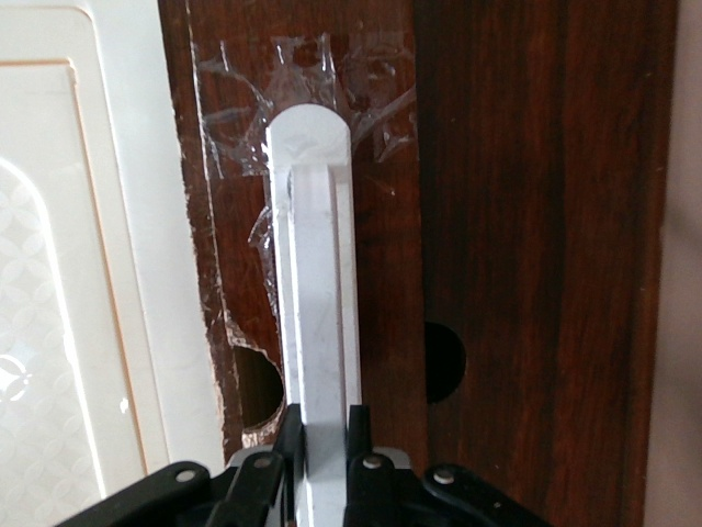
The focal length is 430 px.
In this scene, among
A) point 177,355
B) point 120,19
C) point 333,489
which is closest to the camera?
point 333,489

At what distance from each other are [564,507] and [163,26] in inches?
11.22

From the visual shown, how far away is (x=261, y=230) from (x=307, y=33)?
0.241ft

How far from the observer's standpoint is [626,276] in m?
0.199

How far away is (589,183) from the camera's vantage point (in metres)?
0.188

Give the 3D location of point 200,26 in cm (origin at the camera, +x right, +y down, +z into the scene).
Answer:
(-5.5, -8.6, 15.0)

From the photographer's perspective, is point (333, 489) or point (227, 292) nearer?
point (333, 489)

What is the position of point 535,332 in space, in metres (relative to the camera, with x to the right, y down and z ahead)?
(0.086, 0.029, 0.200)

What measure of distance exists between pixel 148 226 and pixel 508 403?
0.607 feet

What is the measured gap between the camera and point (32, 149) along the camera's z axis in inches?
6.89

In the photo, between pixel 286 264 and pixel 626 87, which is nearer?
pixel 286 264

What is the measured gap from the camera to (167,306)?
0.192m

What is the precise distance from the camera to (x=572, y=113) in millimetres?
181

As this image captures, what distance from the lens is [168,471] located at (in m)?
0.106

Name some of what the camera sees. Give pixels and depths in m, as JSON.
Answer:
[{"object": "silvery handle", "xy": [316, 275], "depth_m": 0.143}]

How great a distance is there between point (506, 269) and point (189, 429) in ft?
0.555

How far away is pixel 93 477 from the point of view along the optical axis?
0.686 feet

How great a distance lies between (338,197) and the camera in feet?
0.477
